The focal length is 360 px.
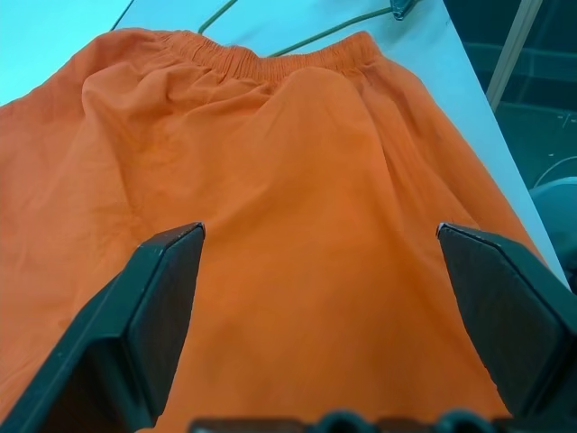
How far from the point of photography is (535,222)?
196 millimetres

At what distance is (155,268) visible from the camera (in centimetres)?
7.1

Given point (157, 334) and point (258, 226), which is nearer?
point (157, 334)

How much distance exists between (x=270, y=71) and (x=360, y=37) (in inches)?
3.09

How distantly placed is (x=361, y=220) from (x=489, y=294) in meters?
0.12

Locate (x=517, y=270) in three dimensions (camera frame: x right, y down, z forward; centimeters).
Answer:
(4.7, 1.1, 7.1)

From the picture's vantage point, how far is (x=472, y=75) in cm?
28.8

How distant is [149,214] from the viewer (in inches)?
9.01

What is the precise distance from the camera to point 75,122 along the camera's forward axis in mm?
282

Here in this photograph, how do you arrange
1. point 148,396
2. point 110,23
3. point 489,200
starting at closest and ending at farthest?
point 148,396
point 489,200
point 110,23

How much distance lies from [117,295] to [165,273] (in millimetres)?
10

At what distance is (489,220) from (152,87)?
0.26 metres

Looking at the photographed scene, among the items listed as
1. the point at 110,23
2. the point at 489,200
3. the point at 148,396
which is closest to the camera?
the point at 148,396

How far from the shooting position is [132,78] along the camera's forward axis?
0.958 ft

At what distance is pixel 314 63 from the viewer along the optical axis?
0.960 ft

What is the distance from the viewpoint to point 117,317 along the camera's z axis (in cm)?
6.1

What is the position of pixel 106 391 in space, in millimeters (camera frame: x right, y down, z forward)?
(-31, 30, 60)

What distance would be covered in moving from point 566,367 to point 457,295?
3.5 centimetres

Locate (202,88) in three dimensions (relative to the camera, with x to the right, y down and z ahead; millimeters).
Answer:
(-69, -104, 289)

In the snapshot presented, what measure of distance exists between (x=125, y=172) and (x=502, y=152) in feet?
0.84

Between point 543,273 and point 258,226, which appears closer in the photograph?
point 543,273

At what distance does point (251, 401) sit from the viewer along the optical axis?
0.524 ft

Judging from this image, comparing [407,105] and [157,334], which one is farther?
[407,105]
